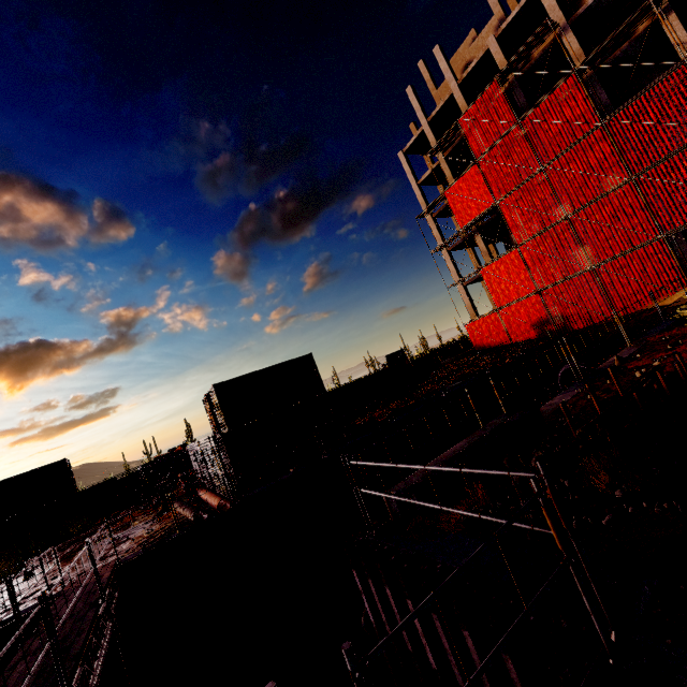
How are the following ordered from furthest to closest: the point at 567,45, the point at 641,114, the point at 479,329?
the point at 479,329, the point at 567,45, the point at 641,114

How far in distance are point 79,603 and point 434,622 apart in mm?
9027

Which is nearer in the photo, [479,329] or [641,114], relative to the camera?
[641,114]

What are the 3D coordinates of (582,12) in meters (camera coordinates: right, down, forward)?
(15.79, -21.89, 22.70)

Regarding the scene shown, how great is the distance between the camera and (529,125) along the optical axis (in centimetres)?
2486

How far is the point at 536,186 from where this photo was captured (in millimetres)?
27609

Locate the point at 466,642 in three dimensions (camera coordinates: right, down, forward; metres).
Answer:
(1.43, 3.48, 4.00)

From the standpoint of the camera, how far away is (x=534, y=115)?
2448cm

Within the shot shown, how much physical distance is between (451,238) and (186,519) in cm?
3035

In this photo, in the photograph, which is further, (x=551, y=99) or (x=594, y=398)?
(x=551, y=99)

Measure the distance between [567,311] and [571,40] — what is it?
1875 centimetres

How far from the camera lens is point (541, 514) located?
182 inches

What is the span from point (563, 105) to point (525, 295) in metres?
13.1

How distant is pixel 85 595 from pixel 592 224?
33.6m

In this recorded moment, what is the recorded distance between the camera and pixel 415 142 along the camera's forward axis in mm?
36344

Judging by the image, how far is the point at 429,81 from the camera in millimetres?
36656

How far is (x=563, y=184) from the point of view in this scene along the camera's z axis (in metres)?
25.8

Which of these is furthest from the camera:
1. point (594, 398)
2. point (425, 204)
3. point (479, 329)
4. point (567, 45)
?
point (425, 204)

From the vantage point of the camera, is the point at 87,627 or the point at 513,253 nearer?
the point at 87,627

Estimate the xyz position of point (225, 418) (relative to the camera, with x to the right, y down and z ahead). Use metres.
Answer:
(-6.21, 3.94, 18.14)

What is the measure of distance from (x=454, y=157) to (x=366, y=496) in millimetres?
33341

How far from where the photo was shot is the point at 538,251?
26.6m

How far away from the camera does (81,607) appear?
26.7 ft
